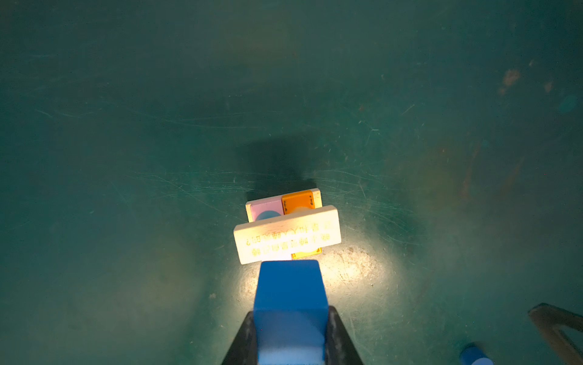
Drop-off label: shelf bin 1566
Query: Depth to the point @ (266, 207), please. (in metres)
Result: 0.195 m
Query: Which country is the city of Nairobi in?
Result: Kenya
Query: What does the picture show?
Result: A dark gripper holds a blue block over a scuffed dark green surface, near a pale bar with small markings and some pink and orange pieces.
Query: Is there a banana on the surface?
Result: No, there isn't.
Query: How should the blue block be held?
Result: Grip it evenly on both sides and keep it steady so it doesn't slip.
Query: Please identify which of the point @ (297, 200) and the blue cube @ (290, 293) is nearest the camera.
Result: The blue cube
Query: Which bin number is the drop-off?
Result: Bin 1566
